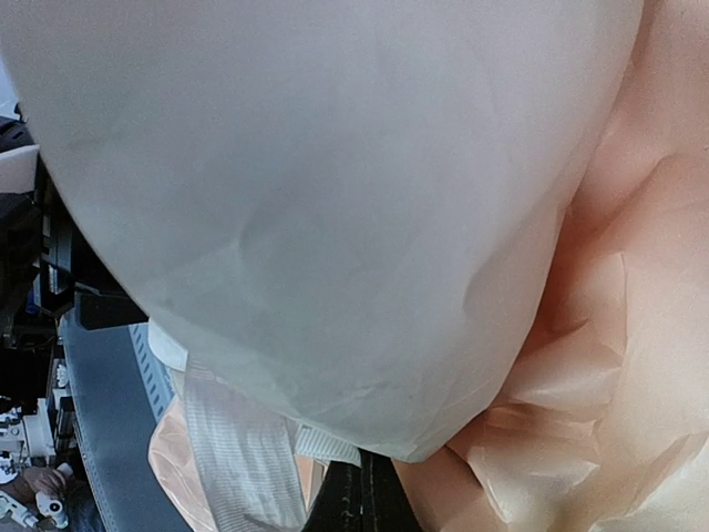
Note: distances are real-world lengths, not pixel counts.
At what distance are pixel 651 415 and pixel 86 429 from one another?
69.6 cm

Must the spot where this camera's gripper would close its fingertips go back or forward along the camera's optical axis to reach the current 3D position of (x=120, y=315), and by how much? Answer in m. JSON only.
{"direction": "forward", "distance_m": 0.047}

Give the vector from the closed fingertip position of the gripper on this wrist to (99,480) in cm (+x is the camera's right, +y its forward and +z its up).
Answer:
(-41.8, 34.9, -29.8)

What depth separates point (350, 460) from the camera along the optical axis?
3.20 inches

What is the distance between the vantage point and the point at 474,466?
0.091 meters

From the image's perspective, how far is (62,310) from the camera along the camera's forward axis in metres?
0.139

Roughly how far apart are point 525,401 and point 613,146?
82mm

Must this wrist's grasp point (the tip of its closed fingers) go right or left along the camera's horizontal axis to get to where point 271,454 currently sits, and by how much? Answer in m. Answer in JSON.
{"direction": "left", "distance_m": 0.024}

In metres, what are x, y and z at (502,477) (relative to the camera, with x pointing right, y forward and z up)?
(0.039, 0.085, -0.057)

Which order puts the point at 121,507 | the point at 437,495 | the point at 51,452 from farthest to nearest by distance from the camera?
the point at 51,452 → the point at 121,507 → the point at 437,495

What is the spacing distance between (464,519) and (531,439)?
0.093 feet

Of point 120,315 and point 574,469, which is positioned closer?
point 574,469

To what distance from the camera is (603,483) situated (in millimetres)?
76

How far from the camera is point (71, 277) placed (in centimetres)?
12.9

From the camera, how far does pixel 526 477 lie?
0.082 meters

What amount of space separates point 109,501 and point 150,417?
1.013ft

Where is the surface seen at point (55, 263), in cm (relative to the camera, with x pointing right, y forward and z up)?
(-13.0, 12.7, 0.0)

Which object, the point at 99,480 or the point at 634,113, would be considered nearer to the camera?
the point at 634,113

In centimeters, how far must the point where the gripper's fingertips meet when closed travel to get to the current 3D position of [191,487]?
13.4

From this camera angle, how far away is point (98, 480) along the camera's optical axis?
445mm

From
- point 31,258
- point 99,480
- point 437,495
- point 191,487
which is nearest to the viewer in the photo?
point 437,495

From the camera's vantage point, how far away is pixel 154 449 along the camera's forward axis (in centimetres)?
17.6

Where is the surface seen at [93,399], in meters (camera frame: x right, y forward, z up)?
(-0.385, 0.436, -0.198)

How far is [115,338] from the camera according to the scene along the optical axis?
36.9 centimetres

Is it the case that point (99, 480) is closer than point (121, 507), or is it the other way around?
point (121, 507)

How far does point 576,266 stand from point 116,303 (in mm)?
170
